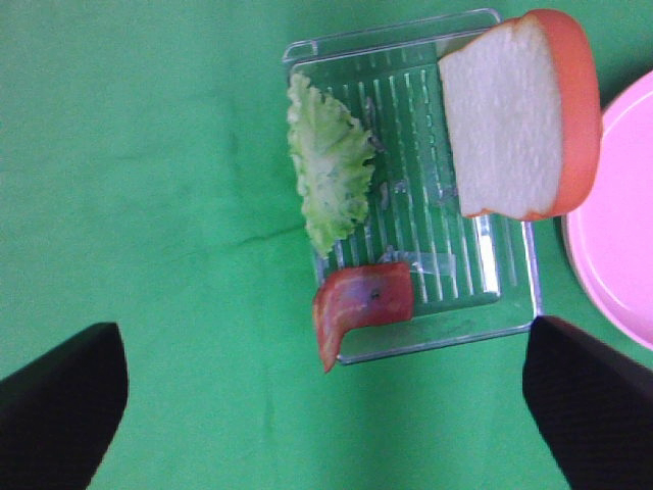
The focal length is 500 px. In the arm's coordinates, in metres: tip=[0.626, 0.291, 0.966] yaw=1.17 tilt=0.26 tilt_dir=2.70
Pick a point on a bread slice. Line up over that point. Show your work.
Bread slice: at (520, 87)
Where the gripper would land: (314, 246)
Gap right in the image ≈ 0.095 m
Gap up in the image ≈ 0.086 m
Image right, in the arm's axes = (cos(yaw), sin(yaw)) = (cos(1.17), sin(1.17)) = (0.390, 0.921)
Image up, in the arm's axes = (-sin(yaw), cos(yaw)) = (-0.921, 0.390)
Move = gap right × image right + gap up × image up = 0.095 × (0.390, 0.921) + 0.086 × (-0.921, 0.390) = (-0.042, 0.121) m
Goal = tip + move = (0.626, 0.291) + (-0.042, 0.121) = (0.584, 0.412) m
Length of the move = √((-0.042)² + 0.121²) = 0.128 m
Lined up to begin with (within 0.02 m)? 0.128 ≥ 0.02, so no
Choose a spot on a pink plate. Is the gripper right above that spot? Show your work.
Pink plate: at (608, 232)
Where the gripper would land: (314, 246)
Gap right in the image ≈ 0.200 m
Gap up in the image ≈ 0.007 m
Image right, in the arm's axes = (cos(yaw), sin(yaw)) = (cos(1.17), sin(1.17)) = (0.390, 0.921)
Image up, in the arm's axes = (-sin(yaw), cos(yaw)) = (-0.921, 0.390)
Move = gap right × image right + gap up × image up = 0.200 × (0.390, 0.921) + 0.007 × (-0.921, 0.390) = (0.072, 0.187) m
Goal = tip + move = (0.626, 0.291) + (0.072, 0.187) = (0.698, 0.478) m
Length of the move = √(0.072² + 0.187²) = 0.200 m
Lined up (within 0.02 m)? 0.200 ≥ 0.02, so no
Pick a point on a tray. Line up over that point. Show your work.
Tray: at (472, 265)
Where the gripper would land: (314, 246)
Gap right in the image ≈ 0.113 m
Gap up in the image ≈ -0.020 m
Image right, in the arm's axes = (cos(yaw), sin(yaw)) = (cos(1.17), sin(1.17)) = (0.390, 0.921)
Image up, in the arm's axes = (-sin(yaw), cos(yaw)) = (-0.921, 0.390)
Move = gap right × image right + gap up × image up = 0.113 × (0.390, 0.921) + (-0.020) × (-0.921, 0.390) = (0.062, 0.096) m
Goal = tip + move = (0.626, 0.291) + (0.062, 0.096) = (0.688, 0.387) m
Length of the move = √(0.062² + 0.096²) = 0.114 m
Lined up to begin with (within 0.02 m)? 0.114 ≥ 0.02, so no
